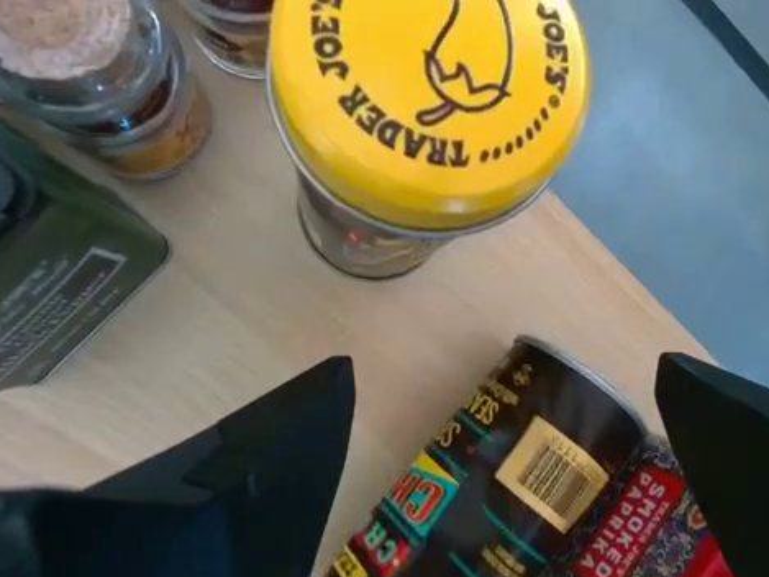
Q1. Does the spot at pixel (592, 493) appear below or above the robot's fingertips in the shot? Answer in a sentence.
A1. In the shot, the spot at pixel (592, 493) is below the robot's fingertips.

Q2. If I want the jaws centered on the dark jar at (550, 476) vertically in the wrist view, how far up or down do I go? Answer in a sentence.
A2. Offset is 1.6 inches down.

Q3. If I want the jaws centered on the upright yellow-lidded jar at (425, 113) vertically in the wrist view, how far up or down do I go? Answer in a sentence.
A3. Offset is 2.1 inches up.

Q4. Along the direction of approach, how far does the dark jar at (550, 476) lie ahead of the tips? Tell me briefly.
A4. Roughly 0.9 inches.

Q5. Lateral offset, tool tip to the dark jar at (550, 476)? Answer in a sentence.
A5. That's 0.6 inches to the right.

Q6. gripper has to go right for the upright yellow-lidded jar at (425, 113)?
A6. Nope

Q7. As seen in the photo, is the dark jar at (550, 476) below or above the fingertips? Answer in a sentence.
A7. The dark jar at (550, 476) appears below the fingertips in the photo.

